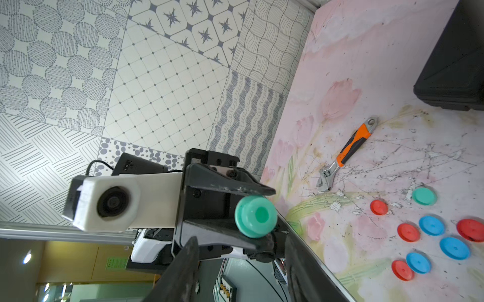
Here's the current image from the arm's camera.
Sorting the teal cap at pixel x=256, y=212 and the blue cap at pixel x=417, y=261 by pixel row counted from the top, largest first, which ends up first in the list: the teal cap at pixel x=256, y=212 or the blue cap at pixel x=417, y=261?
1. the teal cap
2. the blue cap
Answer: 2. the blue cap
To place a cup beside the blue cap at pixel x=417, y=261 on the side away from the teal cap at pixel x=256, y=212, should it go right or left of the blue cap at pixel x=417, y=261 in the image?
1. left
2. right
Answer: 2. right
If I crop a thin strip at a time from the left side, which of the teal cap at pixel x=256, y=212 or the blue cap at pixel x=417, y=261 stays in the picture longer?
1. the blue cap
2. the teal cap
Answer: 1. the blue cap
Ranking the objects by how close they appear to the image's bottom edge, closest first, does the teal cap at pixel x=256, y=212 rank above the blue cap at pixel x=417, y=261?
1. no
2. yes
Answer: 1. no
